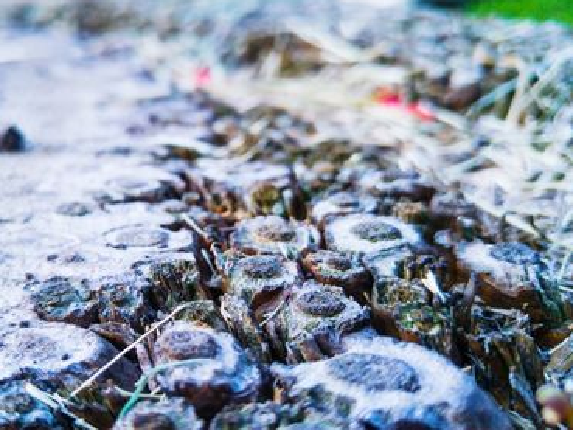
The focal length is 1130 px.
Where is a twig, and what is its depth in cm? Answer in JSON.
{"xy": [126, 351], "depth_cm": 13.2}
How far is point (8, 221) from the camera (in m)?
0.170
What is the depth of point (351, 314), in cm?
13.3
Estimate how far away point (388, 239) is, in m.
0.151
